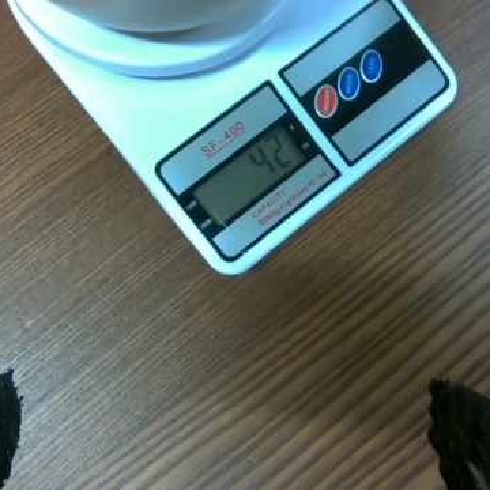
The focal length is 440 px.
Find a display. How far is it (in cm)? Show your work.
Location: (259, 168)
Edges: (205, 209), (292, 141)
Apparent size = √((292 - 205)² + (209 - 141)²) = 110 px
Actual size ≈ 5.1 cm
Distance from the camera = focal length · actual size / apparent size = 440 · 5.1 / 110 = 20.4 cm
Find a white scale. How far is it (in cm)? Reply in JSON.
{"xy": [253, 108], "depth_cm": 20.2}
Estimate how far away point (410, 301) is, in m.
0.218
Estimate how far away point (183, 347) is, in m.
0.210
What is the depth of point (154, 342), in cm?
21.0
